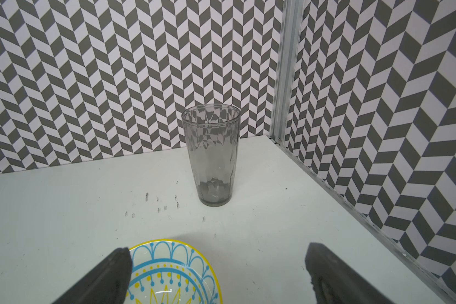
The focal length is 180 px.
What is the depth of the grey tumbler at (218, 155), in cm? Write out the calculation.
True span: about 7.1 cm
Edge pixels: (188, 155), (237, 155)
Span in the image = 237 - 188 = 49 px
Depth = focal length * true span / span in the image = 180 * 7.1 / 49 = 26.1 cm
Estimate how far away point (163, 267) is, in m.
0.189
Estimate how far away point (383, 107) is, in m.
0.265
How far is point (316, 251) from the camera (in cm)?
8.1
